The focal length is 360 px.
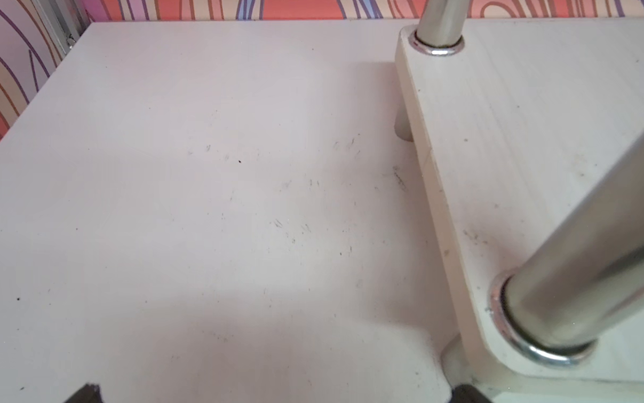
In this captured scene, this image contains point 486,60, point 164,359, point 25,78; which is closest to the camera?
point 164,359

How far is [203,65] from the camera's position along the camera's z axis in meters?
0.323

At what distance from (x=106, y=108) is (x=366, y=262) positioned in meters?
0.241

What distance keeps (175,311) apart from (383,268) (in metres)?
0.115

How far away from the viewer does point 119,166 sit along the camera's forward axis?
0.799ft

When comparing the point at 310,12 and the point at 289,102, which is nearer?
the point at 289,102

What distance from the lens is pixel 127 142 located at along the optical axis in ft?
0.846

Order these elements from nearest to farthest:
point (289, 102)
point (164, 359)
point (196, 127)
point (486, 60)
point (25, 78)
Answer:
point (164, 359) → point (486, 60) → point (196, 127) → point (289, 102) → point (25, 78)

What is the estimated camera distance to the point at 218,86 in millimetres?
304

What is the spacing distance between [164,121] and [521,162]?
24.1 centimetres

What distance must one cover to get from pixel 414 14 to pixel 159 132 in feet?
1.009

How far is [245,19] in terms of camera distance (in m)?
0.409

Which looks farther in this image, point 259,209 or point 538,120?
point 259,209

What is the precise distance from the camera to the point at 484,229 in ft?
0.471

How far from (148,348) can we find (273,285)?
71mm

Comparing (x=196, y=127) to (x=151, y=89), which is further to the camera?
(x=151, y=89)

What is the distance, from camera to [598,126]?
0.185 m

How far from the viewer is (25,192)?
22.3 centimetres

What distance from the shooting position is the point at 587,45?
0.228 m

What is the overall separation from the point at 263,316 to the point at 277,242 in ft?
0.142

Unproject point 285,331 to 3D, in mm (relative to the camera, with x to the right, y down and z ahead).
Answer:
(-20, 62, 181)

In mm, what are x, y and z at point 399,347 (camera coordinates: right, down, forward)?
(36, 66, 180)

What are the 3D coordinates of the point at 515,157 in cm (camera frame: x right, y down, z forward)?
(8.2, -1.8, 17.0)
